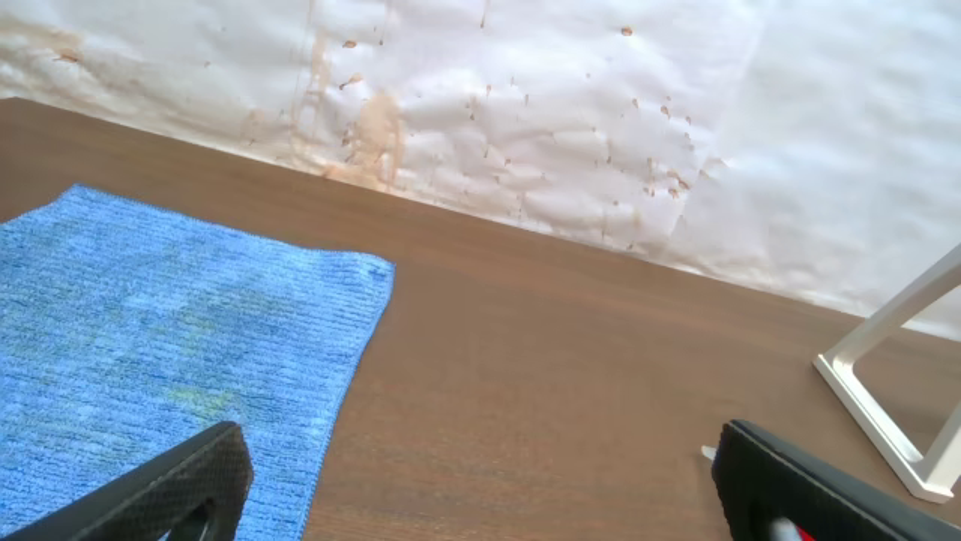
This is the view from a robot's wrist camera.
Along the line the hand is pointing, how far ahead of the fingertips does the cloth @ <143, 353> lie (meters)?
0.160 meters along the approach axis.
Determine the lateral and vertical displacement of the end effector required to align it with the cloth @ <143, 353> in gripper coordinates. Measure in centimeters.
Shift 21.3 centimeters to the left and 10.4 centimeters down.
